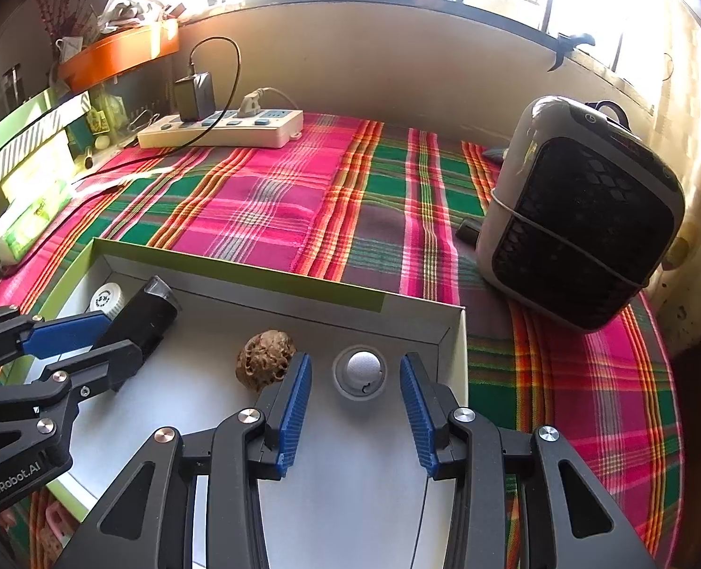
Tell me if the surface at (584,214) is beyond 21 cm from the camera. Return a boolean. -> False
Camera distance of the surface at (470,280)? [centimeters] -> 18.2 cm.
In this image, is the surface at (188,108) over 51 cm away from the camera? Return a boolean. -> False
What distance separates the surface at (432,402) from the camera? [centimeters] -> 8.4 cm.
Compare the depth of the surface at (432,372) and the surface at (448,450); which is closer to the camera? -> The surface at (448,450).
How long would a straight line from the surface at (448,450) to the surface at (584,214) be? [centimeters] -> 12.8 cm.
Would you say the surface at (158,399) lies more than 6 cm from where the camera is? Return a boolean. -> True
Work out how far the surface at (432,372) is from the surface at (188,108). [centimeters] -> 40.8 cm.
